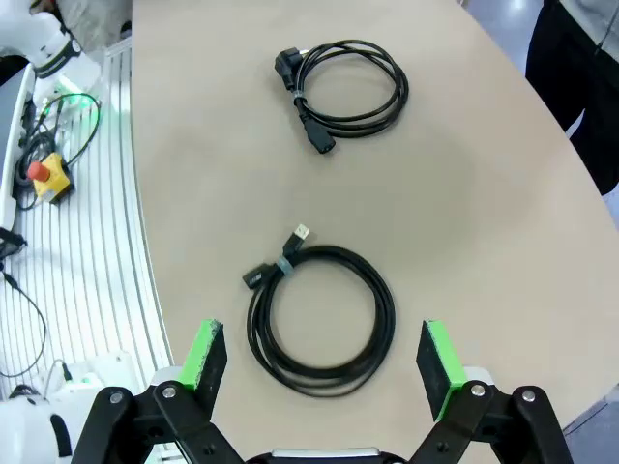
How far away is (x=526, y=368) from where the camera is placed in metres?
0.323

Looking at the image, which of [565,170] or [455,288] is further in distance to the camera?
[565,170]

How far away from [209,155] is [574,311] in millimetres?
507

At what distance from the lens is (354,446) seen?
318 mm

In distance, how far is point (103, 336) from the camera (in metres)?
0.524

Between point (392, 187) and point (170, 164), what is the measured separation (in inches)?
11.41

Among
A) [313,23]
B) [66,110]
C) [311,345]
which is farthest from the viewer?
[66,110]

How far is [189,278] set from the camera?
1.276 feet

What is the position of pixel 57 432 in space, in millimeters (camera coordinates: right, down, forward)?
(-313, 239, 302)

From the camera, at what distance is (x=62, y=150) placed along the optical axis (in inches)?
26.28

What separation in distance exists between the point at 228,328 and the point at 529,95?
53.1cm

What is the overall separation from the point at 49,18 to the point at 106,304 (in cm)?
64.6

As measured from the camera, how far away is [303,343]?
357mm

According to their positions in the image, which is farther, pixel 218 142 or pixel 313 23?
pixel 313 23

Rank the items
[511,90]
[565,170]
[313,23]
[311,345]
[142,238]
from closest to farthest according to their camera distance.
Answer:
[311,345], [565,170], [511,90], [313,23], [142,238]

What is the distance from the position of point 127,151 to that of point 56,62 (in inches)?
12.57

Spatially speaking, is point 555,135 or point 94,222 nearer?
point 555,135

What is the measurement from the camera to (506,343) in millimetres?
335

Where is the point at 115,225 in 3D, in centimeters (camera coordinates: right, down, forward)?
(-36.8, -2.6, 58.9)

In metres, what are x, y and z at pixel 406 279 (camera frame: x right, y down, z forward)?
(0.103, 0.044, 0.368)

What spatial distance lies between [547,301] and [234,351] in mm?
365

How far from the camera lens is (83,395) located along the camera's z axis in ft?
1.329

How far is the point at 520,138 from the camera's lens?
0.407 m
